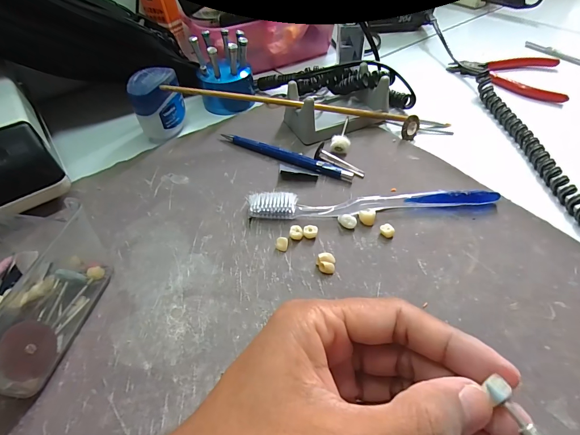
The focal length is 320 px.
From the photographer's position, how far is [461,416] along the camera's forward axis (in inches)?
4.07

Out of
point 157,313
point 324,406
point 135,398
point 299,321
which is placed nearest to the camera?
point 324,406

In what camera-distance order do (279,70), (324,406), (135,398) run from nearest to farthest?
1. (324,406)
2. (135,398)
3. (279,70)

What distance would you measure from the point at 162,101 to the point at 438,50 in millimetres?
371

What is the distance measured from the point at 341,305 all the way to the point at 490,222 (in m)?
0.168

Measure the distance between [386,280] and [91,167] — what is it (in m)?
0.273

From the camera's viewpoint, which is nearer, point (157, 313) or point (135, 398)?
point (135, 398)

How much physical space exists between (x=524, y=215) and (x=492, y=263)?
58 millimetres

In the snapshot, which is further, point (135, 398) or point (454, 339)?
point (135, 398)

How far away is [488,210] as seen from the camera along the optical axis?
249mm

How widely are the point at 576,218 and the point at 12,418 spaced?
37.4cm

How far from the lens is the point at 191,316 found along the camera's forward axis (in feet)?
0.654

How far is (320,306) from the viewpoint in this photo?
136mm

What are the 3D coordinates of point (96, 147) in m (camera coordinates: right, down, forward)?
(-0.187, -0.067, 0.313)

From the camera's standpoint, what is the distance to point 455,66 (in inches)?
15.89

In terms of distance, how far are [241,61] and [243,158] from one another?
11.6 cm

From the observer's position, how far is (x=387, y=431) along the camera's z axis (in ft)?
0.317

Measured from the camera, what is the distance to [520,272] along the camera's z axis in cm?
21.2

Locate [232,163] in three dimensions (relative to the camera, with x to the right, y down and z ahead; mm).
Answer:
(-53, -49, 297)

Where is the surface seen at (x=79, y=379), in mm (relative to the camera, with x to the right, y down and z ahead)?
(-114, 88, 176)

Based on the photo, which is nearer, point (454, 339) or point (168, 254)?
point (454, 339)

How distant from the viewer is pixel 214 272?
0.719ft

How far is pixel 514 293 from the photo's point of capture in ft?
0.666
